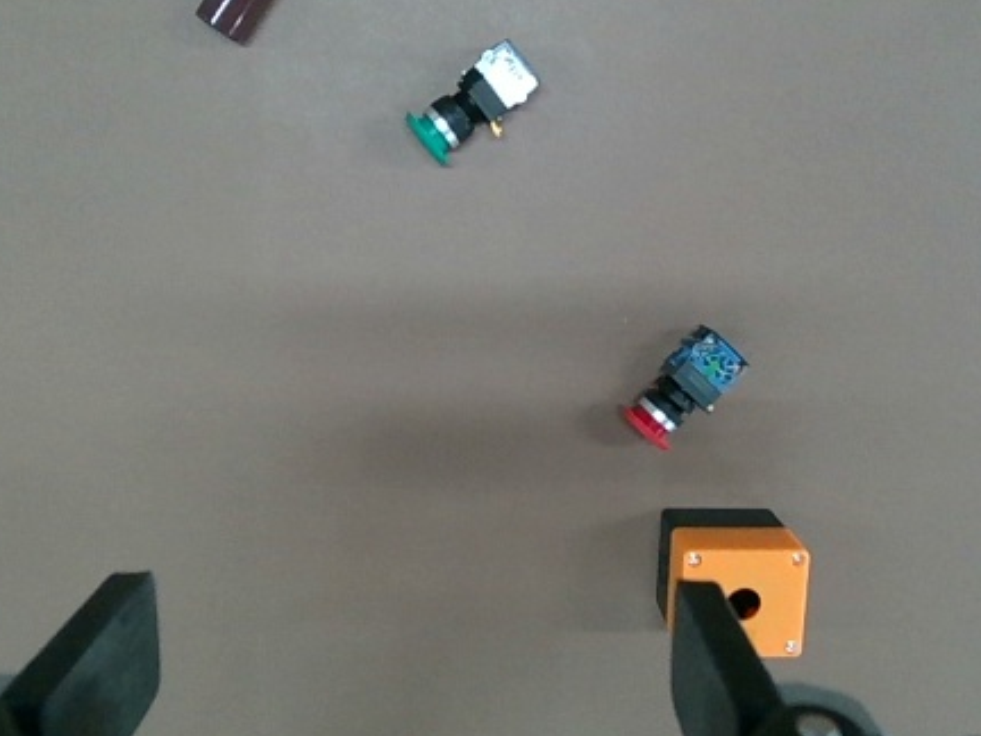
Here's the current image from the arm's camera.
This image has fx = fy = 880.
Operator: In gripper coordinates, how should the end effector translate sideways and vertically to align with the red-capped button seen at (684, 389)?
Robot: right: 0.141m, down: 0.053m
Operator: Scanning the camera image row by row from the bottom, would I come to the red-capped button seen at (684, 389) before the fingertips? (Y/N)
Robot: N
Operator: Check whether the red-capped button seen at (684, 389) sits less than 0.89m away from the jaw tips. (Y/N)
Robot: Y
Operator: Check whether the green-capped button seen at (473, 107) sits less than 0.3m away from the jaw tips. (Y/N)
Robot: N
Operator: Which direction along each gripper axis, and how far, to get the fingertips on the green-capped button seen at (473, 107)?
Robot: right: 0.010m, up: 0.118m, forward: 0.375m
